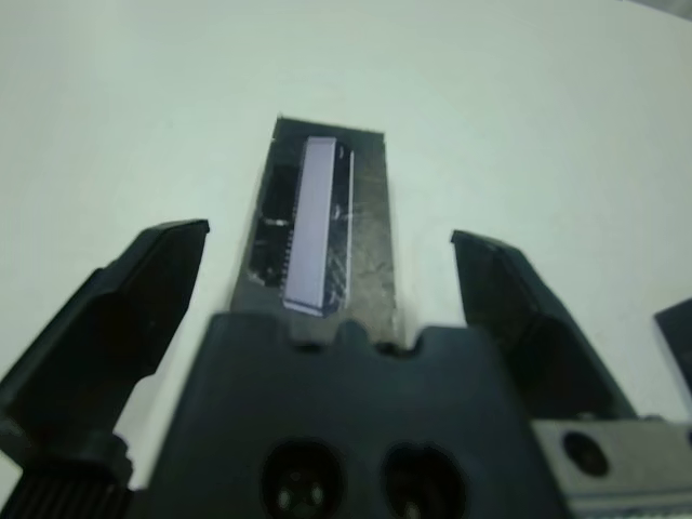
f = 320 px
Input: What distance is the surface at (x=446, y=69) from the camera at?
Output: 25.3 centimetres
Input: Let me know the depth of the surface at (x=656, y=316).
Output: 15.1 centimetres
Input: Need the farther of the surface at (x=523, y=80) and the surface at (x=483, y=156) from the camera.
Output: the surface at (x=523, y=80)
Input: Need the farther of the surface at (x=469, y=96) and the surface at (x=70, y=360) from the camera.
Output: the surface at (x=469, y=96)
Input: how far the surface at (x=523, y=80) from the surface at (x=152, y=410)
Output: 33.9 centimetres
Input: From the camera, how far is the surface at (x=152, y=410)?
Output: 10.5 centimetres
